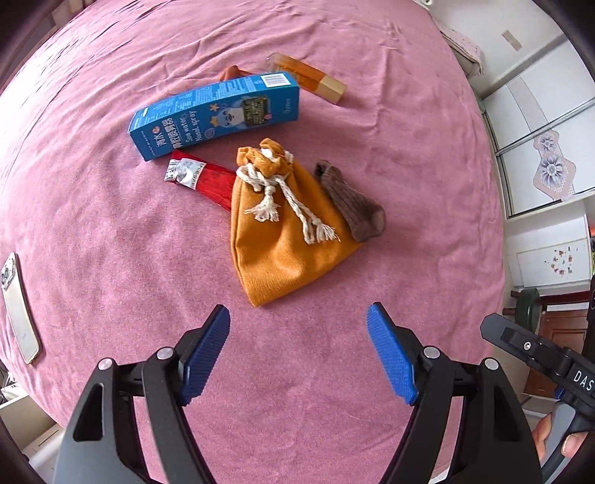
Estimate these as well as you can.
Weighing the point at (273,403) against the point at (167,372) for camera distance, the nearer is the point at (167,372).
The estimated distance from the point at (273,403) to the point at (416,260) is 228 millimeters.
The point at (326,193) lies at roughly 205 millimeters from the camera.
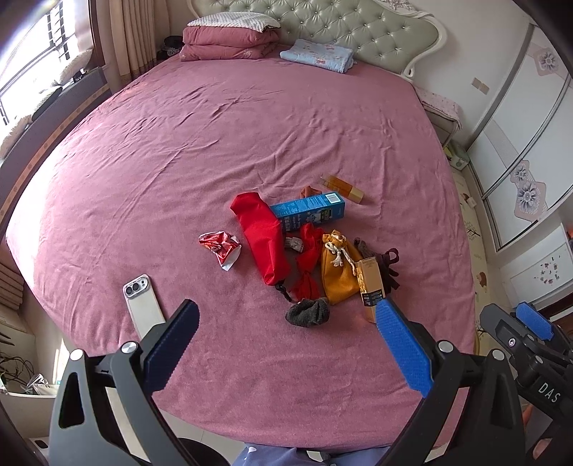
Weighing the point at (355,62) against the point at (376,294) for camera distance, the nearer is the point at (376,294).
The estimated distance from the point at (438,87) to the point at (300,100) is 1577 millimeters.
The point at (428,223) lies at roughly 550 millimeters from the camera.
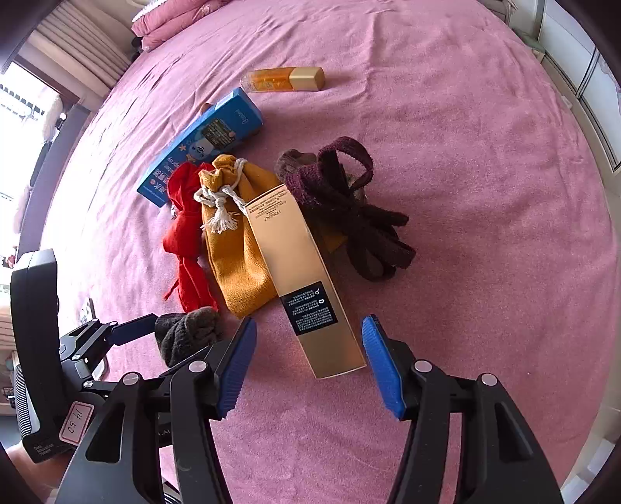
Weighing the point at (345,410) against the point at (336,315) for camera distance, the nearer is the point at (336,315).
The estimated distance from the point at (392,105) to the point at (348,335) is 232 millimeters.
The point at (392,105) lies at roughly 205 millimeters from the camera.
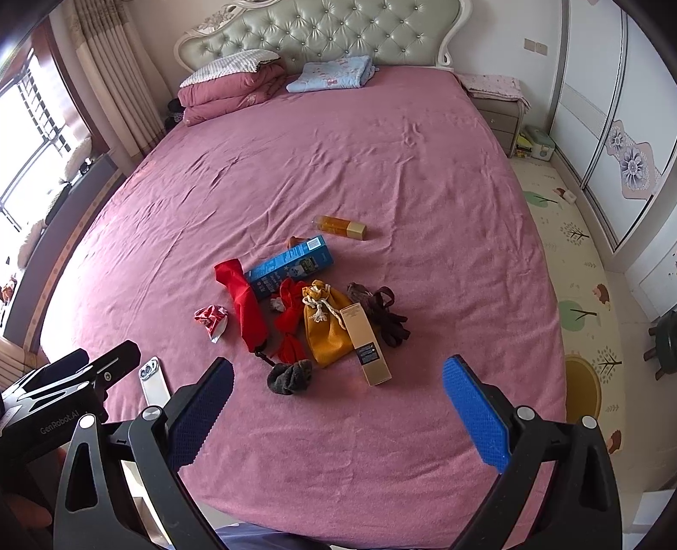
Weighing the point at (274,195) against the point at (432,493) for camera distance, the nearer is the point at (432,493).
The estimated distance from the point at (342,452) to the point at (274,195) is 638 millimeters.
The point at (342,452) lies at roughly 334 millimeters from the camera.
